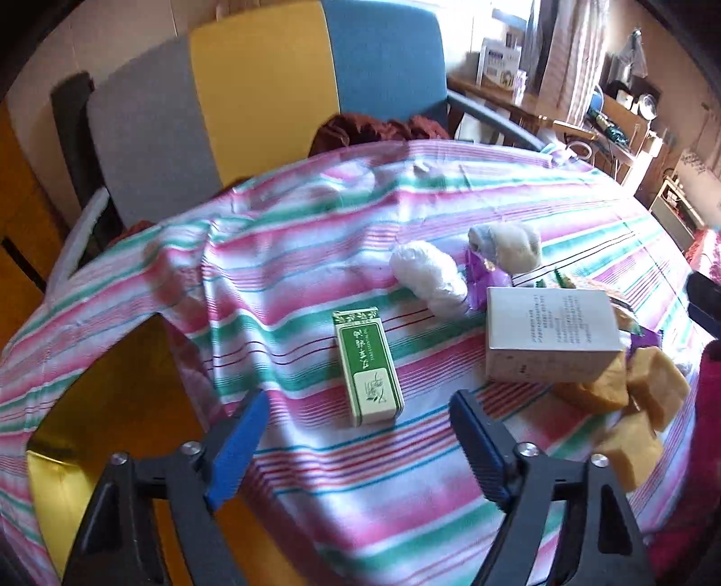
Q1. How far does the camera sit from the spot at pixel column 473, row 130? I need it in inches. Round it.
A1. 41 in

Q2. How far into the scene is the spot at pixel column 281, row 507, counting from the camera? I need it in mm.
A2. 143 mm

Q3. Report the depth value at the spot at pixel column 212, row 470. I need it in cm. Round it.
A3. 6 cm

